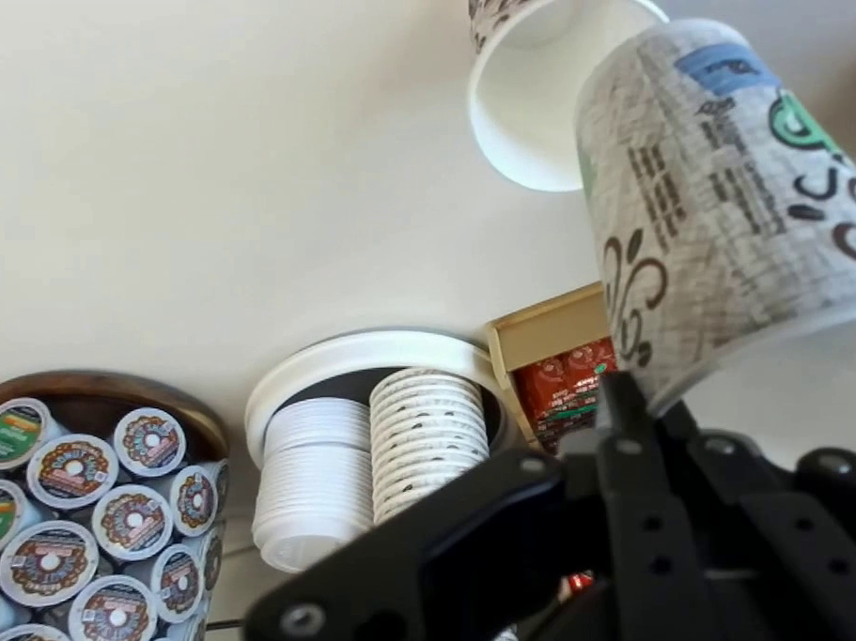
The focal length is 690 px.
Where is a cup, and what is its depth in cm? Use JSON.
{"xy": [795, 322], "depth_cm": 12.8}
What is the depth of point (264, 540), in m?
0.495
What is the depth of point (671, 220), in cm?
15.8
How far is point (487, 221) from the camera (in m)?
0.461
